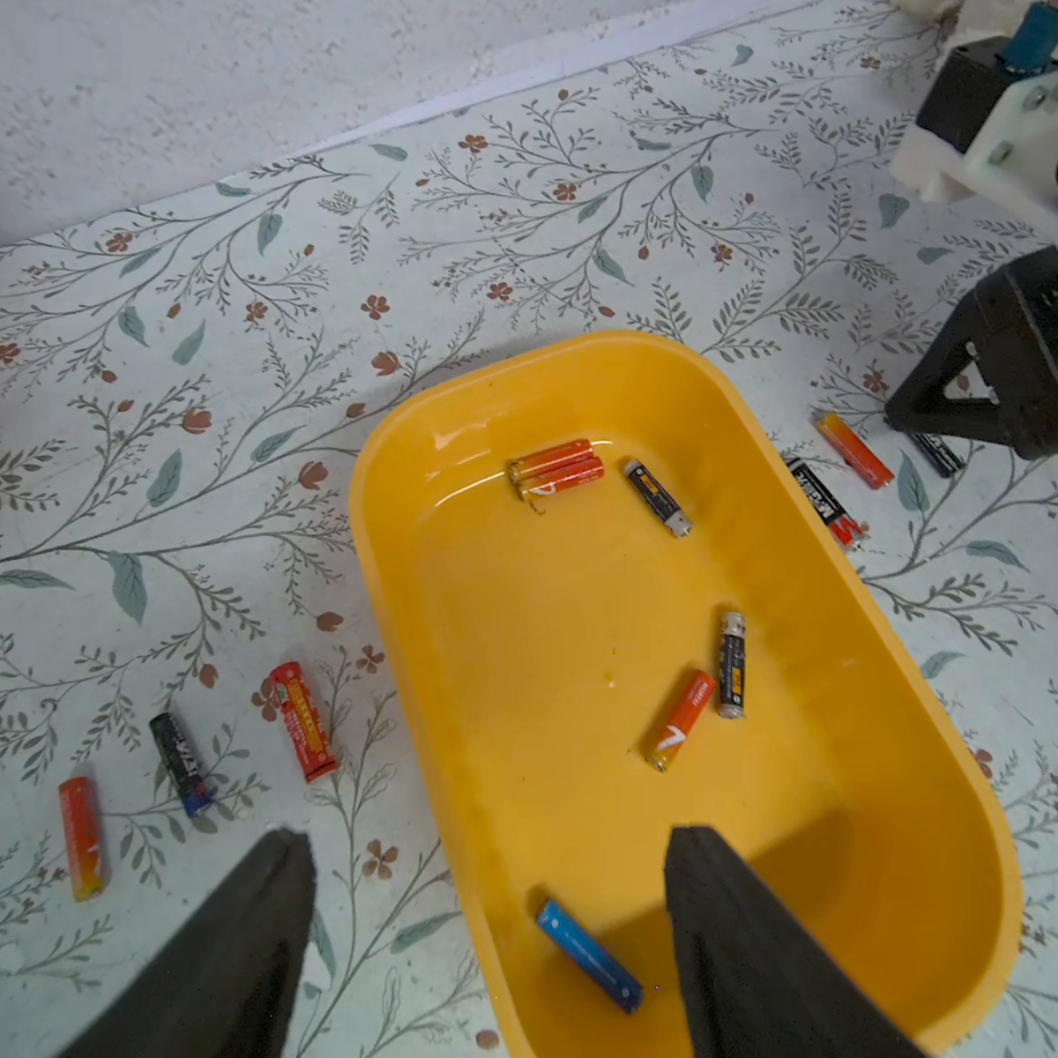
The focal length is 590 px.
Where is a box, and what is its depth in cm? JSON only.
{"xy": [521, 622], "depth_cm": 26.8}
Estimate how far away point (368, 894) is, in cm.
23.3
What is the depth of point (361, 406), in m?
0.32
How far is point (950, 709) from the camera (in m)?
0.26
